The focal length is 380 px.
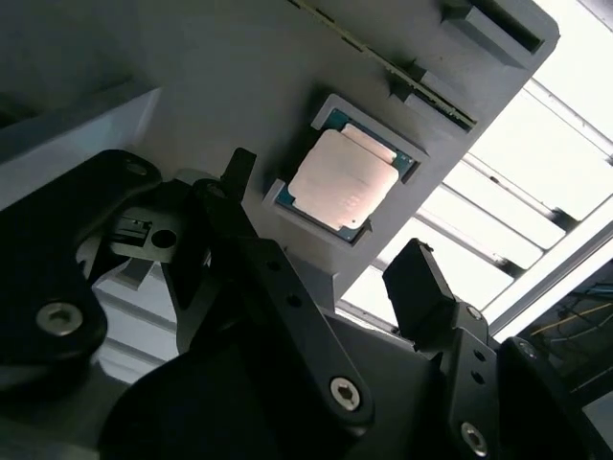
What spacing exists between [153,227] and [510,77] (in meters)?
0.164

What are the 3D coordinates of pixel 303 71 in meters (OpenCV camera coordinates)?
(-0.001, -0.071, 0.170)

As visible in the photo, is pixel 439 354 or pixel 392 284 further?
pixel 392 284

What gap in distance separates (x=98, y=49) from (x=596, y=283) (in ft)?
4.974

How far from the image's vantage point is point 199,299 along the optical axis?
3.84 inches

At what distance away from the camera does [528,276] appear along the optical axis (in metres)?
0.232

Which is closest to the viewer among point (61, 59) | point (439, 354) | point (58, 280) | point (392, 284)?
point (58, 280)

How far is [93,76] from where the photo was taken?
17.4 cm

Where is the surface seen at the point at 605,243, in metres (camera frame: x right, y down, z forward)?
(0.175, 0.009, 0.218)

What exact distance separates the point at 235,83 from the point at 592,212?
205 millimetres

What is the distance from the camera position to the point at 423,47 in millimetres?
164

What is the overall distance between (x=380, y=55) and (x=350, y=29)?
17mm

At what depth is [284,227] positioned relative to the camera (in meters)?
0.211

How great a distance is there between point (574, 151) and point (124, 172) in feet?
0.692

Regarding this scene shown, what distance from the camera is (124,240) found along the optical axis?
9.5 centimetres

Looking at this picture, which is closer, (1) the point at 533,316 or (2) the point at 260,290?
(2) the point at 260,290

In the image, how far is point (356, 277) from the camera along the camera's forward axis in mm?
228

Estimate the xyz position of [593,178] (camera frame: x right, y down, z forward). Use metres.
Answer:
(0.155, -0.026, 0.201)

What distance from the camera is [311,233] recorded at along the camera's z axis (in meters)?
0.197

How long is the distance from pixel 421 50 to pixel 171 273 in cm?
14.0

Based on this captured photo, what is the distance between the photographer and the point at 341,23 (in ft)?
0.527

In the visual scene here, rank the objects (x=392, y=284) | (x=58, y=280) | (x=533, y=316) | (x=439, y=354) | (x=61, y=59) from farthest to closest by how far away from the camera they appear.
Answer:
(x=533, y=316), (x=61, y=59), (x=392, y=284), (x=439, y=354), (x=58, y=280)

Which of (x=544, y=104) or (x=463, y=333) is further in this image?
(x=544, y=104)
